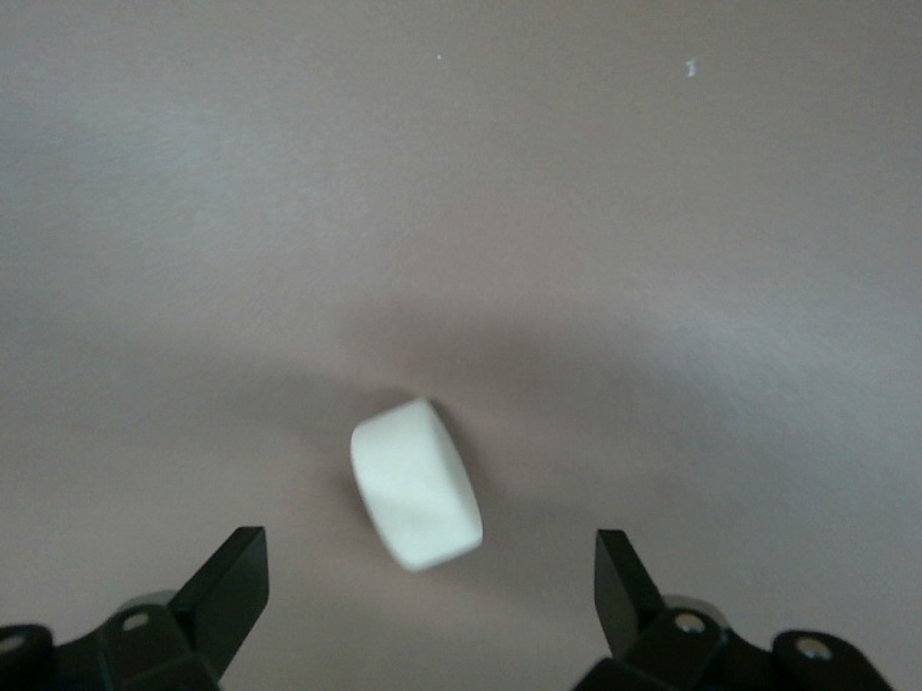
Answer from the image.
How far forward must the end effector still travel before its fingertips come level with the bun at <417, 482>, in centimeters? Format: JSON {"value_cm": 4.5}
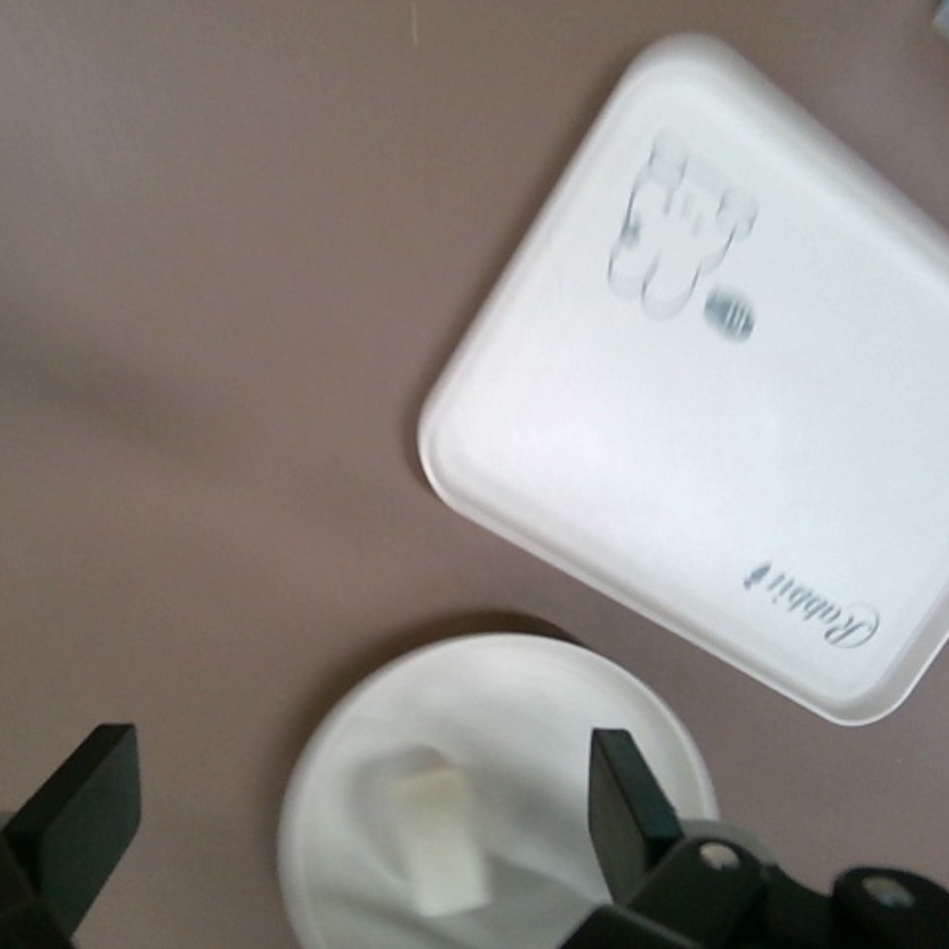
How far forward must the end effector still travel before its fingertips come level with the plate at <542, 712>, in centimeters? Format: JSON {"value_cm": 21.1}
